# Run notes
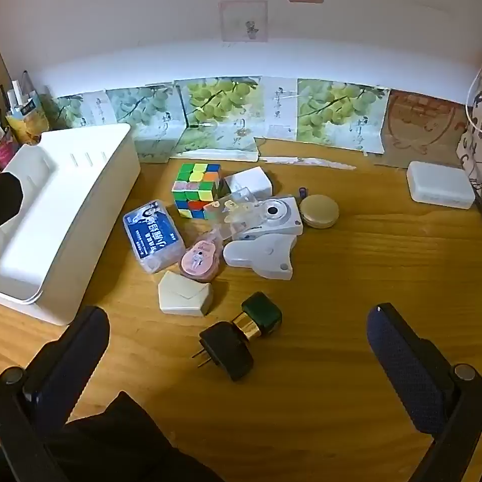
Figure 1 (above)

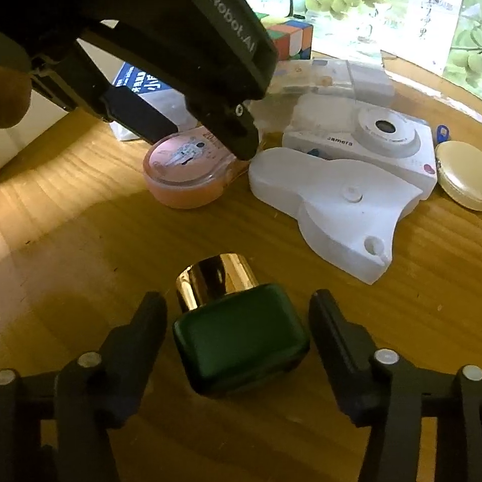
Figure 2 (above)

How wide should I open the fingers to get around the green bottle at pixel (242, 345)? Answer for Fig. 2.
My estimate is 0.037 meters.
